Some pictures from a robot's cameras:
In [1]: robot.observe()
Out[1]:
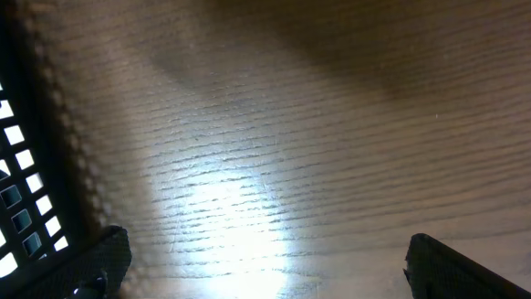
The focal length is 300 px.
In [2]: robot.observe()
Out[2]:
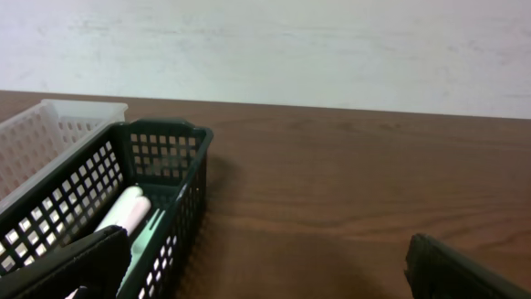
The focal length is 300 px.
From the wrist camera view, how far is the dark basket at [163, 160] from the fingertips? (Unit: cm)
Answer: 30.4cm
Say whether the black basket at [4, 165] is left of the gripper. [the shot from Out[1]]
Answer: Yes
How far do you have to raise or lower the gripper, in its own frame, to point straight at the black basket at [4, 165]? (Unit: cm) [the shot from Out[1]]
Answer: Up: 0.8cm
